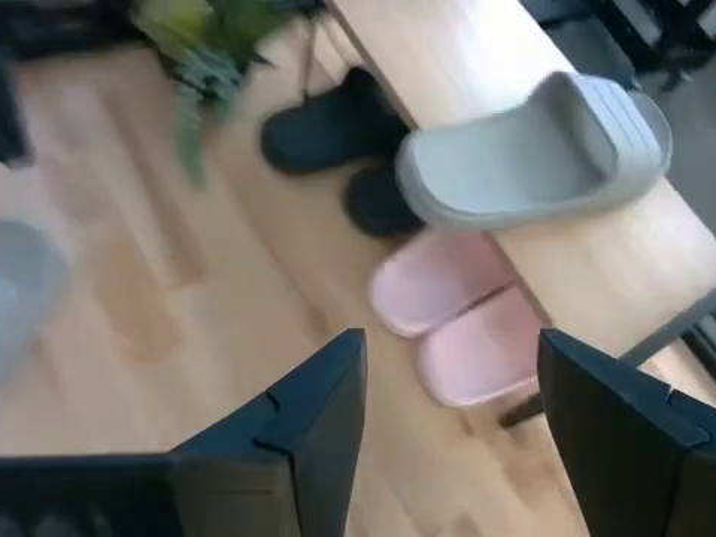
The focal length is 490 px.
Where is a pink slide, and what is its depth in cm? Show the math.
Location: (445, 270)
Endpoints: (411, 241), (458, 314)
Size in the image = √((458 − 411)² + (314 − 241)²) = 87 px
Physical size ≈ 8.5 cm
Depth = focal length × physical size ÷ size in the image = 490 × 8.5 ÷ 87 = 47.9 cm
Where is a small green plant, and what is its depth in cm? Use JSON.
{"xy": [203, 32], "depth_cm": 44.3}
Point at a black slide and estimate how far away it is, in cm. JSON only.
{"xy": [342, 127], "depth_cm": 51.2}
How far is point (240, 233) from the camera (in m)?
0.452
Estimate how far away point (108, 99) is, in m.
0.472
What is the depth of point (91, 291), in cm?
39.1
